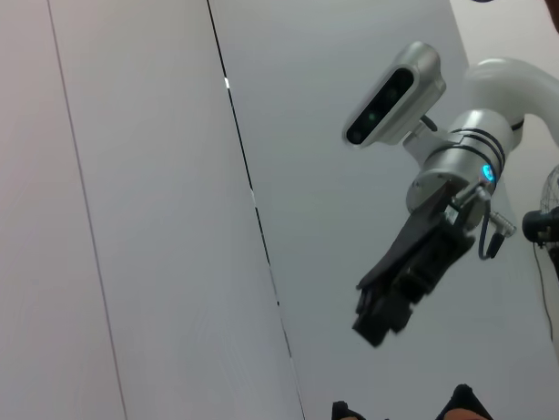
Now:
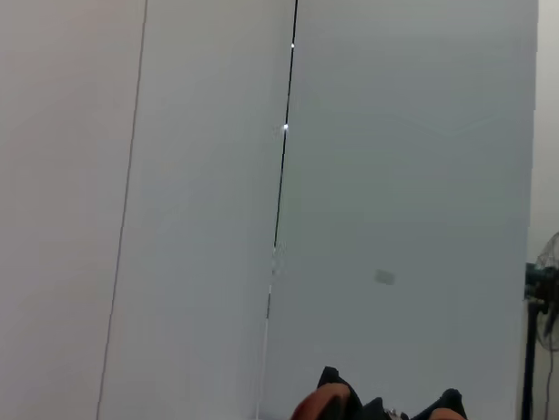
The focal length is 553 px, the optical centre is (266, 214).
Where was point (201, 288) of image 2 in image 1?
[212, 355]
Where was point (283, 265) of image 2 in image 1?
[289, 302]
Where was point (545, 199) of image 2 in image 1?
[526, 146]
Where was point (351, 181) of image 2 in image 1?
[325, 200]
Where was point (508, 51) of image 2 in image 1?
[425, 30]
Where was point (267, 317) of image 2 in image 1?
[290, 358]
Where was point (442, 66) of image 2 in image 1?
[370, 65]
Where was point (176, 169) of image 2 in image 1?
[147, 251]
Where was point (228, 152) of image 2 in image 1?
[195, 215]
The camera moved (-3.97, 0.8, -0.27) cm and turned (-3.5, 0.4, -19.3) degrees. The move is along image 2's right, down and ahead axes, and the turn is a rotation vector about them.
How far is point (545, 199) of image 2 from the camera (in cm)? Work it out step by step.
Match in image 1: (526, 146)
Lens distortion: small
With the camera's turn undone = (526, 146) rotated by (3.5, -0.4, 19.3) degrees = (536, 202)
Disparity in x = 536 - 545 = -9 px, too small to triangulate
Depth by eye ~ 249.7 cm
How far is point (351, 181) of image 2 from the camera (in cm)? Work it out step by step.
Match in image 1: (325, 200)
Lens distortion: small
With the camera's turn undone = (325, 200) rotated by (3.5, -0.4, 19.3) degrees = (328, 186)
Disparity in x = 328 - 351 = -23 px
Pixels from centre = 328 - 266 = 62 px
Depth = (focal length * move right - pixels from centre * move ahead) / disparity = (553 * (-3.97) - 62 * (-0.27)) / (-23) = (-2195.41 - (-16.74)) / (-23) = -2178.67 / (-23) = 94.7 cm
